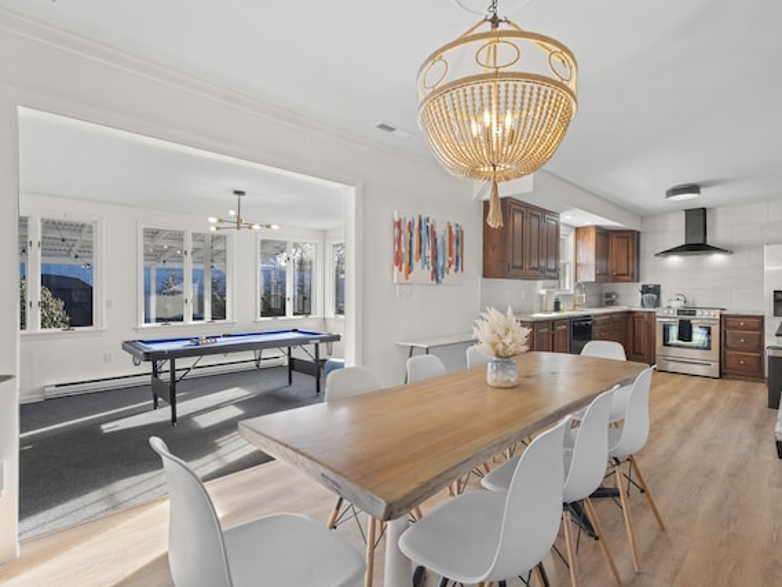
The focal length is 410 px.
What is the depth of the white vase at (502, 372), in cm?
207.2
